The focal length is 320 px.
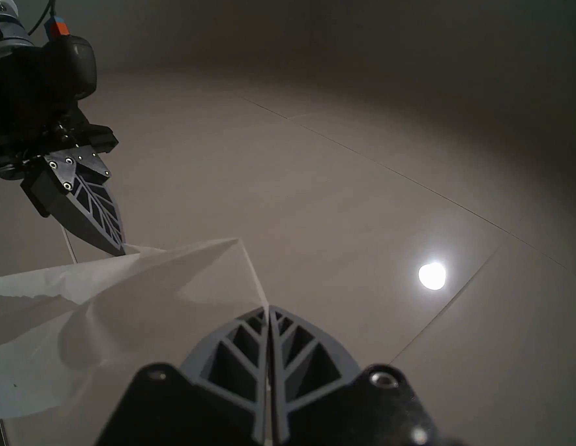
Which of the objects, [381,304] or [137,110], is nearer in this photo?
[381,304]

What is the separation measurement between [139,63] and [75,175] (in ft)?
4.085

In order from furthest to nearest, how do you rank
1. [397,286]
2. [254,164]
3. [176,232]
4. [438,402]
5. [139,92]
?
[139,92], [254,164], [176,232], [397,286], [438,402]

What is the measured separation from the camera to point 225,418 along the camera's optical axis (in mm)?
60

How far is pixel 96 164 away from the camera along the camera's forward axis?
9.34 inches

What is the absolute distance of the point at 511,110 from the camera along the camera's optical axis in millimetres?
1032

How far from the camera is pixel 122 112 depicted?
31.71 inches

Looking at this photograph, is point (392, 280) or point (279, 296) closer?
point (279, 296)

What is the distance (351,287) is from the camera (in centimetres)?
40.2

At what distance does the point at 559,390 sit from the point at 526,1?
1.157m

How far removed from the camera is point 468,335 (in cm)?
35.7

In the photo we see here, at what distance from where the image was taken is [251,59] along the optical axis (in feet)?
4.713

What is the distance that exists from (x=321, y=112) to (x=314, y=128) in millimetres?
131

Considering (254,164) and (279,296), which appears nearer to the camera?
(279,296)

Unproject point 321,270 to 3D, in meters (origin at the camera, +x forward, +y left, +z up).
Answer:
(0.419, -0.045, -0.063)

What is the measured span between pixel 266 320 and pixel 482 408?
30.6 centimetres

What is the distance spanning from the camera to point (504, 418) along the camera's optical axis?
27.8 centimetres

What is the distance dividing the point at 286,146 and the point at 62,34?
22.01 inches

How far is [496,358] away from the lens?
0.334 meters

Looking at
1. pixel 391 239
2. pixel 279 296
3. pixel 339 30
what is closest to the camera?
pixel 279 296

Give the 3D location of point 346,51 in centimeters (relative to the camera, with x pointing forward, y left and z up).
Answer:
(142.3, -27.5, 79.2)

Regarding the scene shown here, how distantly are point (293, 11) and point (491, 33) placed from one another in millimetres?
881

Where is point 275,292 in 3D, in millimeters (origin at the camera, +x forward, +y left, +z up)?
(381, 14, -84)
